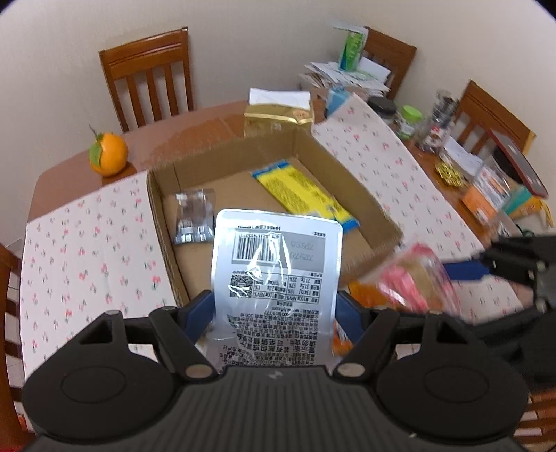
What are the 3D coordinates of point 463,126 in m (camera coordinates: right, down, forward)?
(0.867, -0.495, 0.878)

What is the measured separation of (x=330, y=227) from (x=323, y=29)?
144.5cm

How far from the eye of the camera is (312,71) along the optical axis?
1.20m

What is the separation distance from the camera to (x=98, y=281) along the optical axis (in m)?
0.30

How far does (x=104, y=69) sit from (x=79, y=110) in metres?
0.24

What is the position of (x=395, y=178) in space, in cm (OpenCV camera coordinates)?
(23.1, -10.6, 45.1)

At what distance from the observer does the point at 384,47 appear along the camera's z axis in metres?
1.04

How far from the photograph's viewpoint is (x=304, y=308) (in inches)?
5.59

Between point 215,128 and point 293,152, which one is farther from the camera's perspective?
point 215,128

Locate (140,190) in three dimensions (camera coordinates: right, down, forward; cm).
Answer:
(-23.0, -7.4, 39.7)

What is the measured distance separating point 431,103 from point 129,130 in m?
1.46

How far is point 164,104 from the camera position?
1007mm

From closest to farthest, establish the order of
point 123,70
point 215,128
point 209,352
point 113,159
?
point 209,352, point 113,159, point 215,128, point 123,70

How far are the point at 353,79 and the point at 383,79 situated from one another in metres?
0.24

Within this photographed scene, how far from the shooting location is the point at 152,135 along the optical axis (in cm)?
49.6

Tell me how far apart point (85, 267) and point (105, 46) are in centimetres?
99.9

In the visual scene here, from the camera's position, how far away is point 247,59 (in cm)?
107.0

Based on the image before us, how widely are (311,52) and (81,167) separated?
1.29 m

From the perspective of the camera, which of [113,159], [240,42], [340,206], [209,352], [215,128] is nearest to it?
[209,352]

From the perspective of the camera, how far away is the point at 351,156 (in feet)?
1.57

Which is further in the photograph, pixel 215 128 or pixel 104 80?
pixel 104 80

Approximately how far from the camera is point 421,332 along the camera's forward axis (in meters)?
0.08

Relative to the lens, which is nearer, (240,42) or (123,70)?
(123,70)
